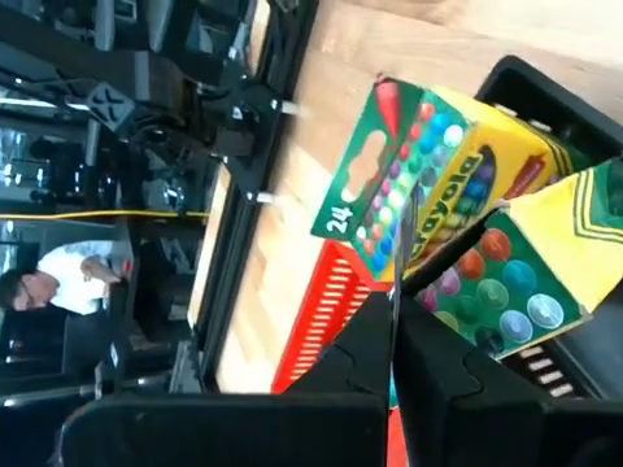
> In terms of distance to the camera, which is greater: the surface at (383, 384) or the surface at (349, 86)?
A) the surface at (349, 86)
B) the surface at (383, 384)
A) the surface at (349, 86)
> What's the 3D distance the surface at (55, 353) to the surface at (349, 86)?
A) 6602 mm
B) 3395 mm
B) 3395 mm
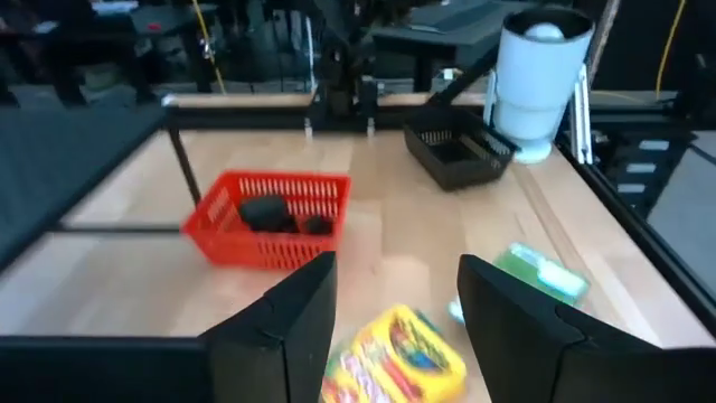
> In terms of distance to the camera, which is greater: the surface at (493, 177) or the surface at (647, 100)?
A) the surface at (647, 100)
B) the surface at (493, 177)
A) the surface at (647, 100)
> What's the 3D distance the surface at (197, 72) to the surface at (573, 208)?
A) 2108 mm
B) 3433 mm
C) 5588 mm
D) 1295 mm
A) 2108 mm
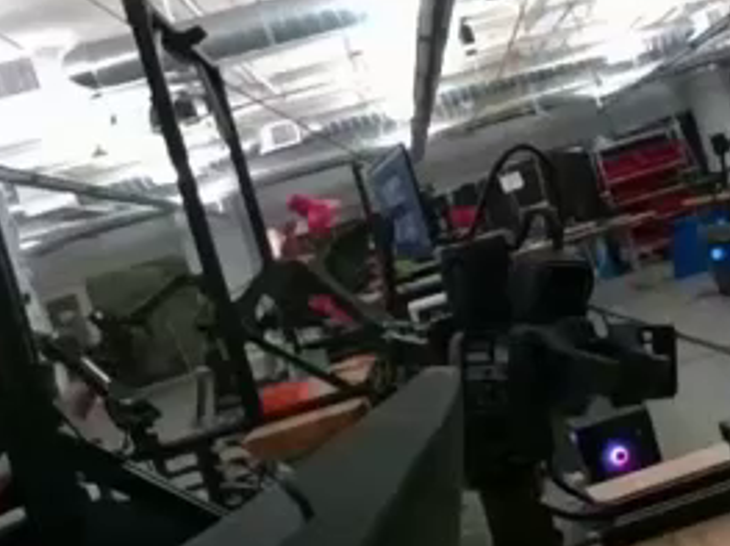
> In terms of distance to the camera, which is greater: the surface at (598, 87) or the surface at (106, 519)?
A) the surface at (598, 87)
B) the surface at (106, 519)
A) the surface at (598, 87)
> What's the 3D distance the surface at (106, 519) to the surface at (706, 342)?
A) 2089 mm
B) 7821 mm
C) 4042 mm
C) 4042 mm
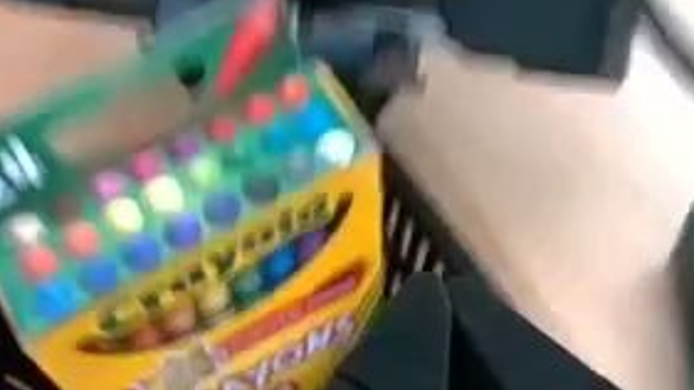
> In terms of distance to the camera, which is greater: the surface at (564, 90) or the surface at (430, 208)?
A) the surface at (430, 208)
B) the surface at (564, 90)
B) the surface at (564, 90)
> What's the 3D distance the surface at (643, 43) to the surface at (529, 178)?
A) 37 mm
B) 81 mm
B) 81 mm
